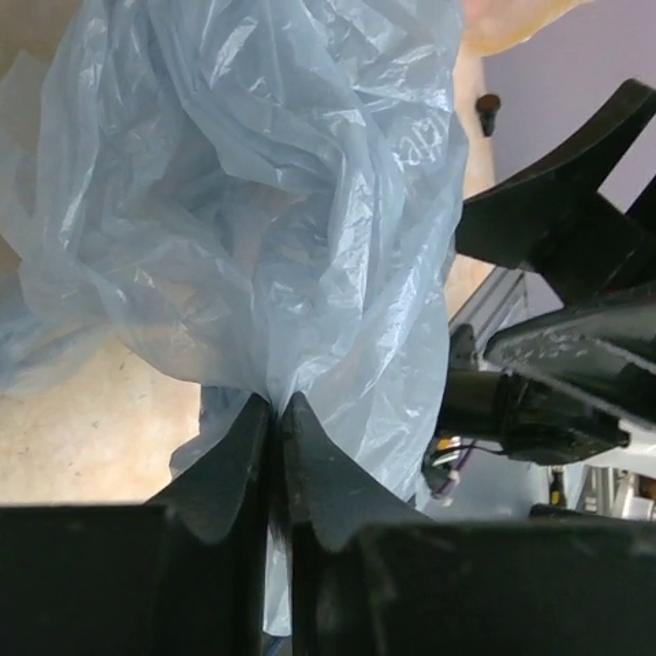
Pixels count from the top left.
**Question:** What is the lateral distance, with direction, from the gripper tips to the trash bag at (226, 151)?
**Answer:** Left: 1.3 cm.

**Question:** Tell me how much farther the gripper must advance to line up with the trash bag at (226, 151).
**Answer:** 4.8 cm.

